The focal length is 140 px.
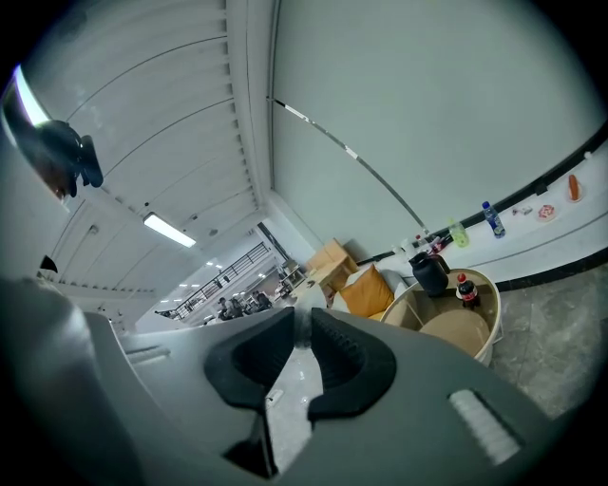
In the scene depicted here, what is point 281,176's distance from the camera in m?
2.241

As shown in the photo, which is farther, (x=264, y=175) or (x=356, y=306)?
(x=264, y=175)

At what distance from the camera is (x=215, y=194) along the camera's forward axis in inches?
88.30

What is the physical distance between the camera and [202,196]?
81.21 inches

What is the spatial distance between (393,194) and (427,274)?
0.697m

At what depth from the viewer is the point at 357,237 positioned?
1.682 meters

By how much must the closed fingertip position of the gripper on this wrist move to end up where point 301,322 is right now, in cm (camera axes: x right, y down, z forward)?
(0.5, 1.1, -0.7)

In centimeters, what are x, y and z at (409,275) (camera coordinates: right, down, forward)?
(90.7, 32.8, 104.7)

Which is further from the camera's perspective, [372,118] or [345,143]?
[345,143]

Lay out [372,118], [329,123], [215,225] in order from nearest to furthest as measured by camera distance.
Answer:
1. [372,118]
2. [329,123]
3. [215,225]

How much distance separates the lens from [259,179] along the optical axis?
2484 millimetres

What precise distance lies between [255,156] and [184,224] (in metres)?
1.767

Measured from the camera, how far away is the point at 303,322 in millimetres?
99

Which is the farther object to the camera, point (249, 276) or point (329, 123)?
point (249, 276)

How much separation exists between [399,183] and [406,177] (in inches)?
3.01

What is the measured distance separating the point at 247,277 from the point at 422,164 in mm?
4942

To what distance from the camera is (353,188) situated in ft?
4.180

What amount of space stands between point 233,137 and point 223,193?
1.063 m

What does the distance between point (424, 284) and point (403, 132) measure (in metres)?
0.864

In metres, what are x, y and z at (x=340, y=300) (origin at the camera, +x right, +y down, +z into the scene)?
(0.391, 0.675, 1.440)

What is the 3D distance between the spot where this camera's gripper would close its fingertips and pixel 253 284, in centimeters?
485.6

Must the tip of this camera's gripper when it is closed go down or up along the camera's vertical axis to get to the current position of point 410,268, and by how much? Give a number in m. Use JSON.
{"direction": "down", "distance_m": 0.198}

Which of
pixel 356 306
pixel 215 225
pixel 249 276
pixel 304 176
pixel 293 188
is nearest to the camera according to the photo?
pixel 356 306

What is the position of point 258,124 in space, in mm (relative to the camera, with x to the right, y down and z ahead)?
(-576, -1443, 1514)

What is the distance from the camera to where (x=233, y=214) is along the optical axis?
121.52 inches

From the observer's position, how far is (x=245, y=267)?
456.5 cm

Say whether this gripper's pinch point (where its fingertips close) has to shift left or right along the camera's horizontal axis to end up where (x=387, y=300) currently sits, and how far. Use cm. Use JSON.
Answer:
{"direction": "right", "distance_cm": 68.7}
